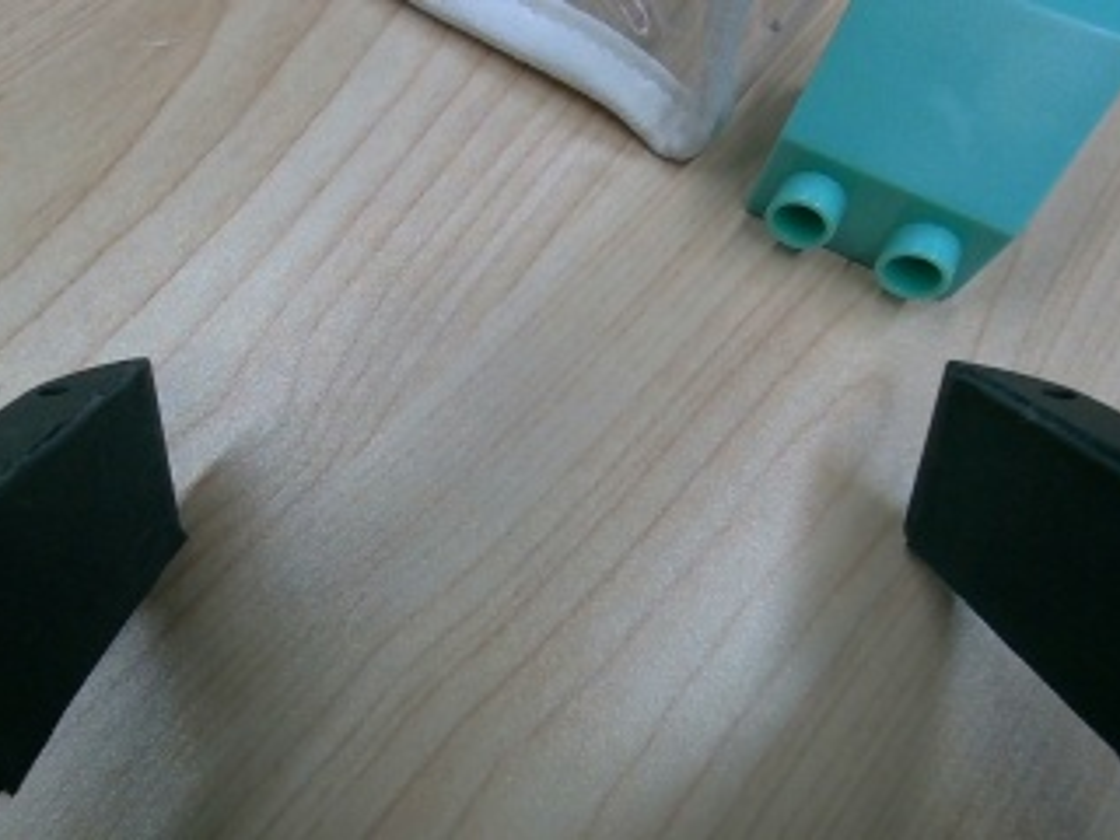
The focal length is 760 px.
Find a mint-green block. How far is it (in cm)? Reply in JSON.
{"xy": [964, 89], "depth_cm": 9.0}
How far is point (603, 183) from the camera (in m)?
0.115
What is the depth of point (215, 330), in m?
0.105
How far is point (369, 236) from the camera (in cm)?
11.1
